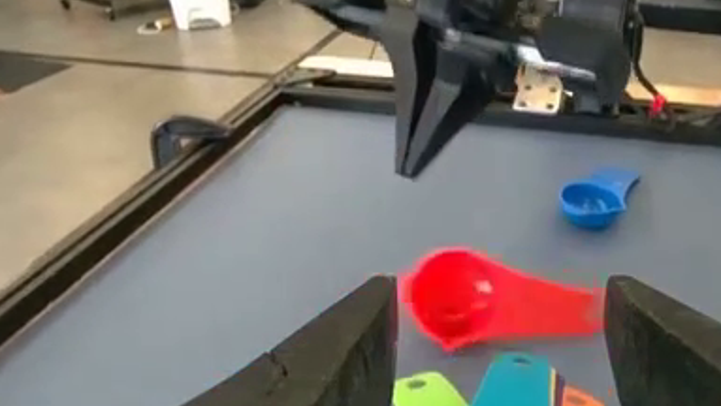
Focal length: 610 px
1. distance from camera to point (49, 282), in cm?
45.2 centimetres
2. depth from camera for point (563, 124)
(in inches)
24.9 inches
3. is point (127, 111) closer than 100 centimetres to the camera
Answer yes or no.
no
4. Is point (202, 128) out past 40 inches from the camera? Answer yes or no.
no
